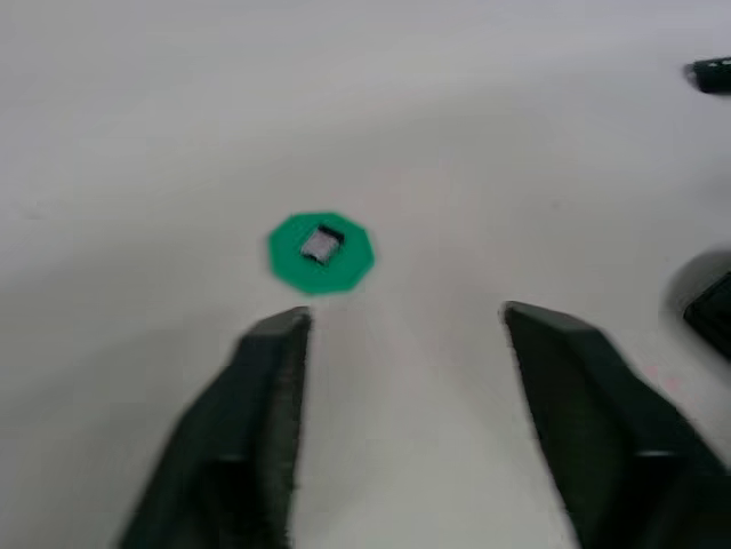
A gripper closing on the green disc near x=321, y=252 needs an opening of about 1.8 inches.
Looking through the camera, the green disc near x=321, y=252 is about 7.9 inches away.
